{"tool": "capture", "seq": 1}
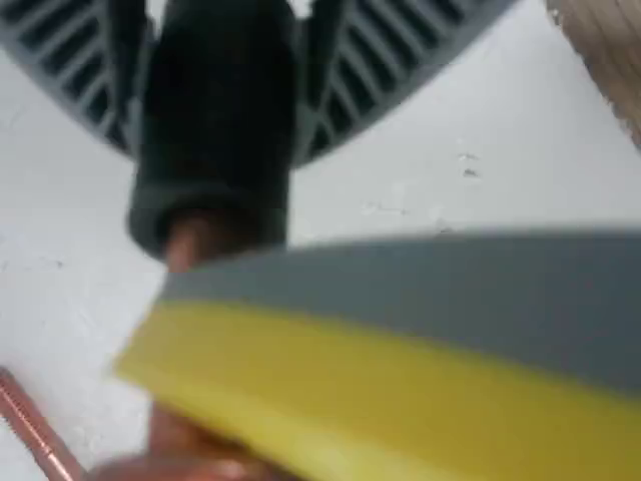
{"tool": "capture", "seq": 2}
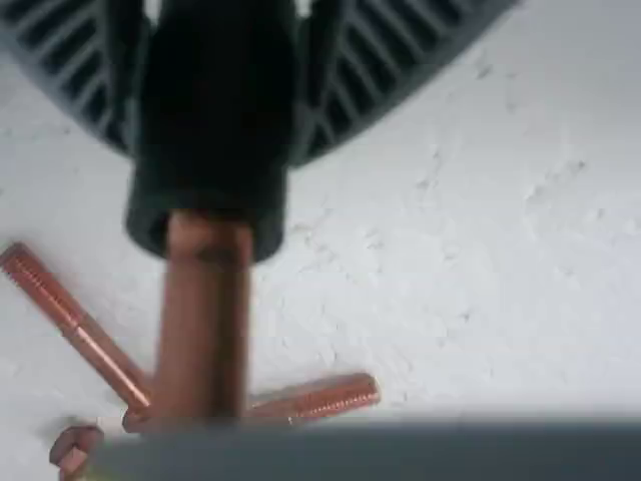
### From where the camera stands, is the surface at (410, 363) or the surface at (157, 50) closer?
The surface at (157, 50).

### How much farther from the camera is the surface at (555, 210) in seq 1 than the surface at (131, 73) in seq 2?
20.4 cm.

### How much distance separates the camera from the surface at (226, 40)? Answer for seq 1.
6.2 cm.

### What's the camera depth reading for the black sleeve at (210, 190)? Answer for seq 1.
5.4 cm.

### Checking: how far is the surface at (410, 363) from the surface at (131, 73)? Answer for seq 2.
18.3 cm.

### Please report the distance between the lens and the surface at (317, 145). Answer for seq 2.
7.2 cm.

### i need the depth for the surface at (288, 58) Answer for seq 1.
6.6 cm.

